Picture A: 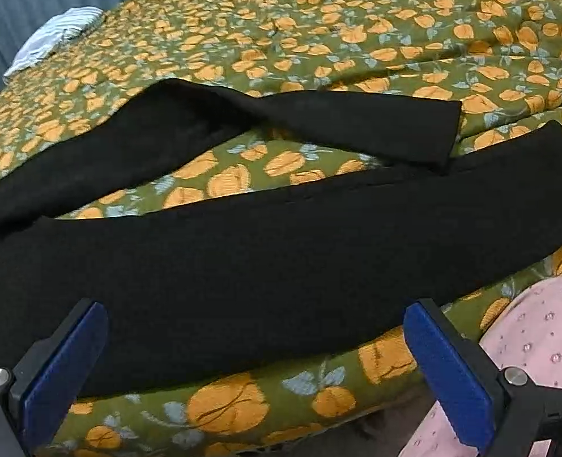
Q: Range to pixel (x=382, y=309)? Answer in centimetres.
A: around 23.3 centimetres
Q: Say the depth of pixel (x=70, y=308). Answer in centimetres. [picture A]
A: around 26.9 centimetres
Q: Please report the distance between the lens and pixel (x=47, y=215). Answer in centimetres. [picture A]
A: around 36.4 centimetres
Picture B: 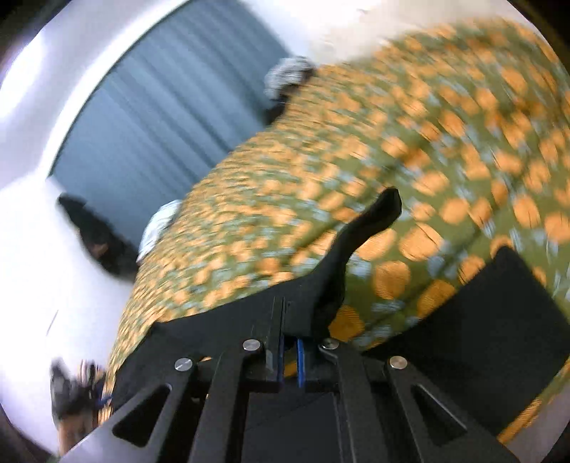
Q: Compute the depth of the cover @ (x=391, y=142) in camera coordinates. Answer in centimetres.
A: around 31.1 centimetres
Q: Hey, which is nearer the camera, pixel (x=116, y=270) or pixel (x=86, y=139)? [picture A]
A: pixel (x=116, y=270)
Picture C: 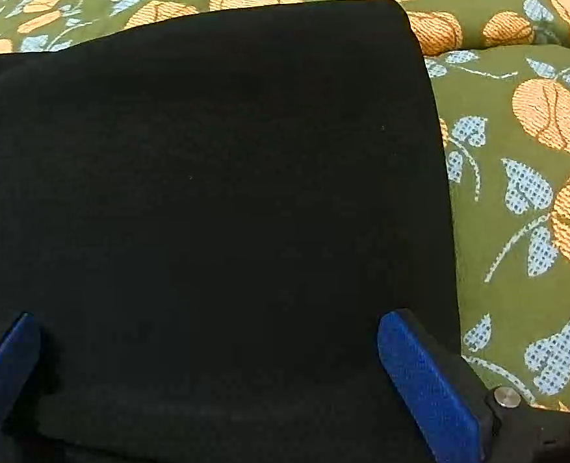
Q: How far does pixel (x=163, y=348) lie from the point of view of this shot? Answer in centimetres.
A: around 10.2 centimetres
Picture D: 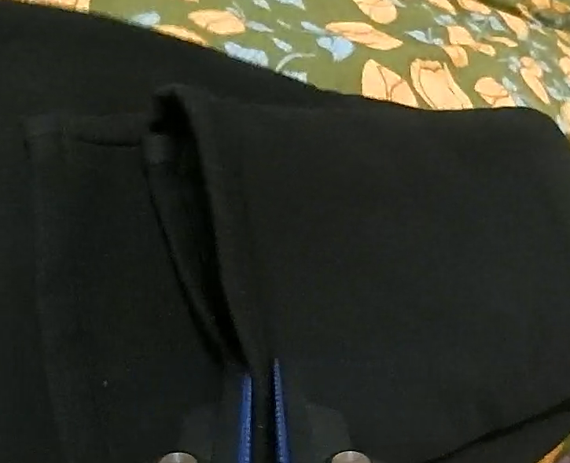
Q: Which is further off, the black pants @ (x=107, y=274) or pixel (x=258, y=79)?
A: pixel (x=258, y=79)
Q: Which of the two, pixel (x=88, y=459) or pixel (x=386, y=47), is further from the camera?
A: pixel (x=386, y=47)
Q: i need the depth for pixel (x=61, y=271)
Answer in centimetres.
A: around 12.5 centimetres
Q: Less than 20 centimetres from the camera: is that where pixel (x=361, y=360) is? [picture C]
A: yes
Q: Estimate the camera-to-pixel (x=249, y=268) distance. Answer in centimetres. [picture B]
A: around 40.9 centimetres
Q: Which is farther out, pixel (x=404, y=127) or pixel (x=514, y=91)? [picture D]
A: pixel (x=514, y=91)
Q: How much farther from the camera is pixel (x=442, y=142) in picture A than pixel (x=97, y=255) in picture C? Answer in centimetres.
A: 21.4 centimetres
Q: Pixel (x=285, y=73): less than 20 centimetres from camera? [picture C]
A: yes
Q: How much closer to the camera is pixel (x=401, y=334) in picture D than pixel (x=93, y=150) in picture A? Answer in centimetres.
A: 29.2 centimetres
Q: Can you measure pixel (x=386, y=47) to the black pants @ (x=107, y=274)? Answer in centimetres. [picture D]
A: around 23.0 centimetres
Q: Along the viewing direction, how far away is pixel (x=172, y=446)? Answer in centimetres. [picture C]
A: around 8.9 centimetres
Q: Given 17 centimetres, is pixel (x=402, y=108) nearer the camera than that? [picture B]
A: no
